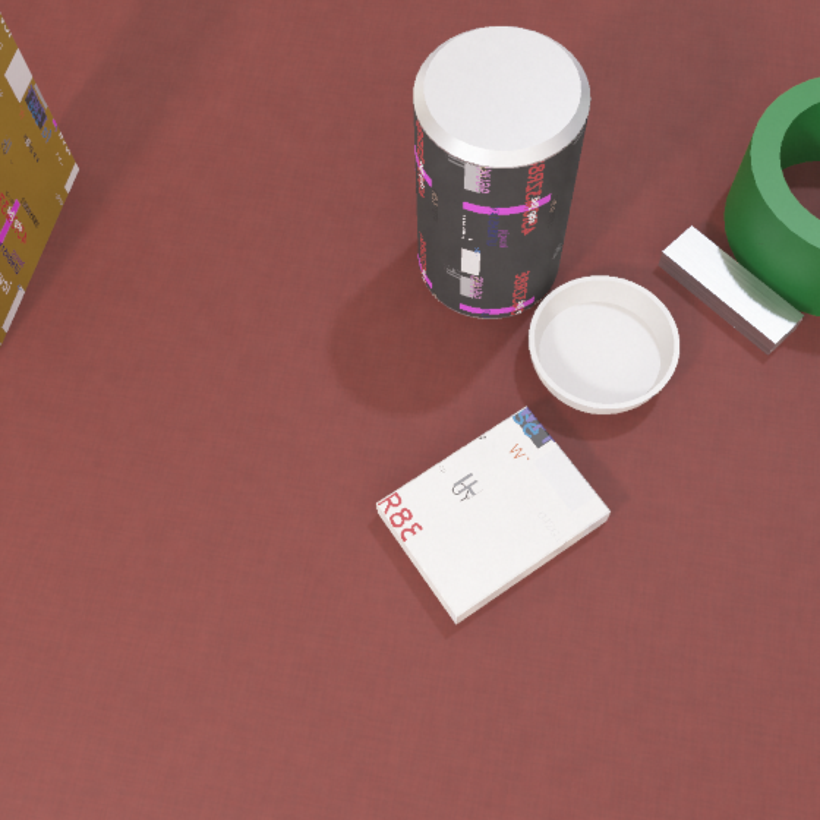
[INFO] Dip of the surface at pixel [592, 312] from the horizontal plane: 0°
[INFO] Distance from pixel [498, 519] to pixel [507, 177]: 139 millimetres
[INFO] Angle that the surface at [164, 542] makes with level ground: 0°
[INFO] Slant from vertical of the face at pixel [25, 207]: 0°
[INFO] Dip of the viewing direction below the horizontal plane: 66°
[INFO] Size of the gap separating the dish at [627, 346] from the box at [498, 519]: 13 millimetres
